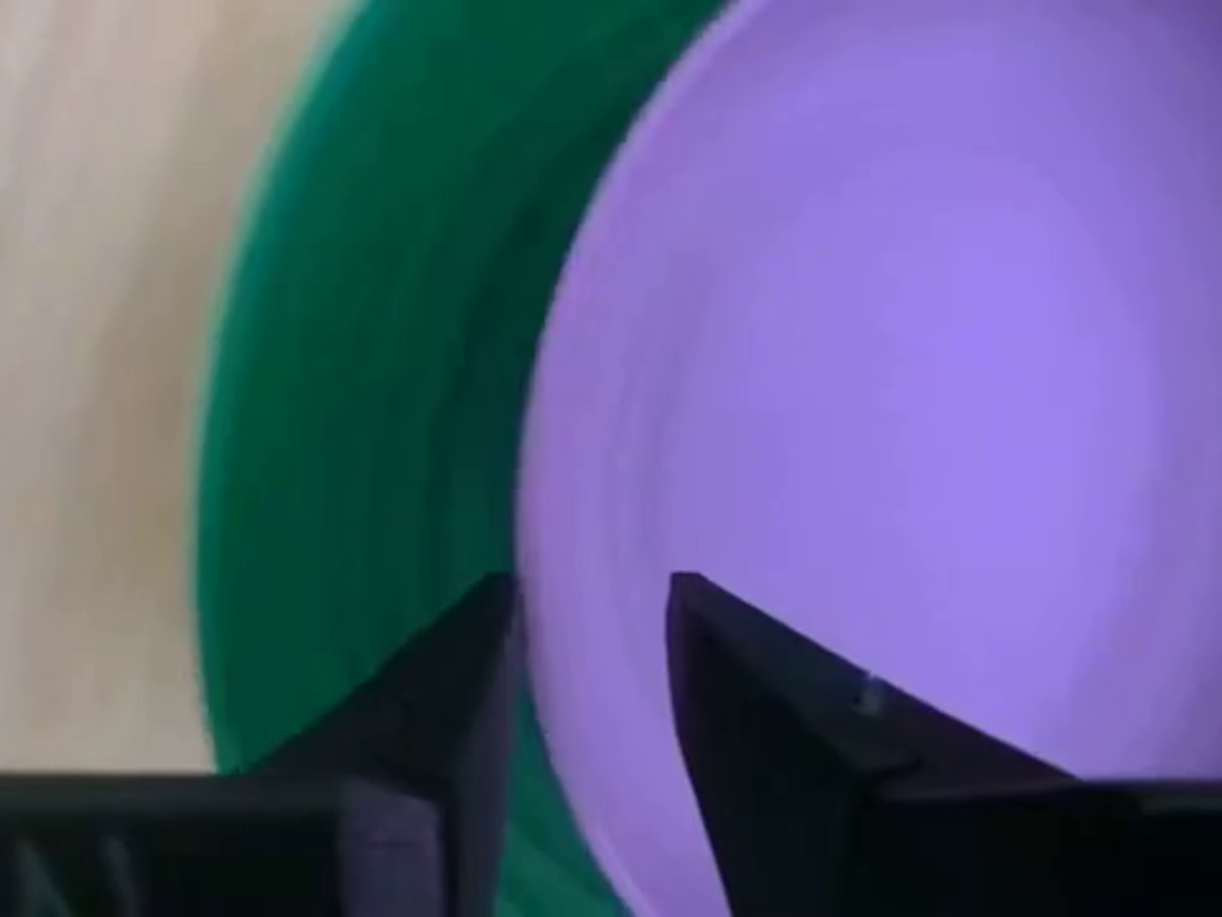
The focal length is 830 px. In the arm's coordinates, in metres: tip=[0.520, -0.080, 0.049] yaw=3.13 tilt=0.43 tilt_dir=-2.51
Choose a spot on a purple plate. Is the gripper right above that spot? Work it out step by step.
Purple plate: at (925, 385)
Spot straight below the gripper: (556, 585)
Offset right in the picture ≈ 0.082 m
Offset up in the picture ≈ 0.028 m
Picture right, in the arm's axes = (cos(yaw), sin(yaw)) = (cos(3.13), sin(3.13)) = (-1.000, 0.012)
Picture up, in the arm's axes = (-sin(yaw), cos(yaw)) = (-0.012, -1.000)
Move = offset right × picture right + offset up × picture up = 0.082 × (-1.000, 0.012) + 0.028 × (-0.012, -1.000) = (-0.082, -0.027) m
Target = tip + move = (0.520, -0.080) + (-0.082, -0.027) = (0.438, -0.107) m
Distance to move = √((-0.082)² + (-0.027)²) = 0.086 m
Lined up (within 0.02 m)? 0.086 ≥ 0.02, so no
